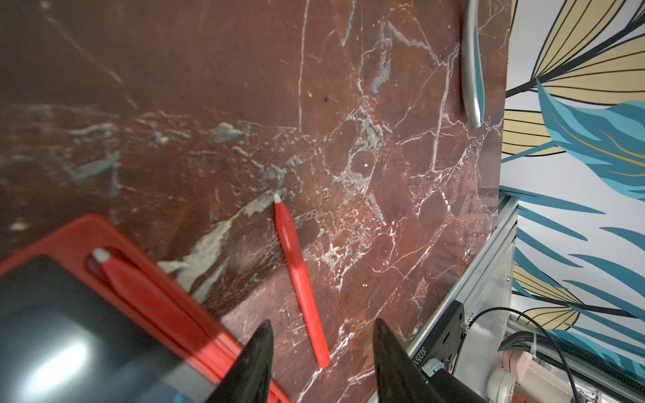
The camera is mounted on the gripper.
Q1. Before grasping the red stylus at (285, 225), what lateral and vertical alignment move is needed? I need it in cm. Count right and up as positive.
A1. -1.8, +2.7

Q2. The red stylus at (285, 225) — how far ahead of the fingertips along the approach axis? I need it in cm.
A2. 3.3

